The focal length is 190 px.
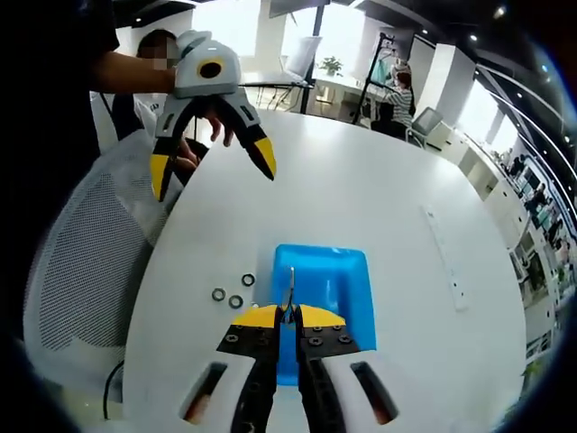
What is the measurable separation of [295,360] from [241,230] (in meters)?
0.214

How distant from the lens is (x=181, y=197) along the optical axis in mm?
334

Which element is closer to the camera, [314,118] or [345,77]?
[314,118]

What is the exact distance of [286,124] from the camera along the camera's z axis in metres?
0.599

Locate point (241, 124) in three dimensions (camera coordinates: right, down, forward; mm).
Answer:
(-58, -113, 200)

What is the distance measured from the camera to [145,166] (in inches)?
10.49

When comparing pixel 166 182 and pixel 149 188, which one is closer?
pixel 166 182

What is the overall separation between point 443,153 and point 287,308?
466.0 centimetres

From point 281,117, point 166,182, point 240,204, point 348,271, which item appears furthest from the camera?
point 281,117

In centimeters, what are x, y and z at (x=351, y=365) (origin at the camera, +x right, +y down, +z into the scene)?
(2.2, 5.2, 5.1)

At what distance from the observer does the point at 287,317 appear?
0.376 feet

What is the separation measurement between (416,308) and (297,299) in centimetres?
21.1

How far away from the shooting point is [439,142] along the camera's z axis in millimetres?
2833

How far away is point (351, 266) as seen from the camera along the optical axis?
0.859 feet

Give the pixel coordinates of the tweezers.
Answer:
(290,290)

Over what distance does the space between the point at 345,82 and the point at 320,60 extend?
839 mm

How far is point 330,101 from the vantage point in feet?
9.396

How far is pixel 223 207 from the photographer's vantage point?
0.333 meters
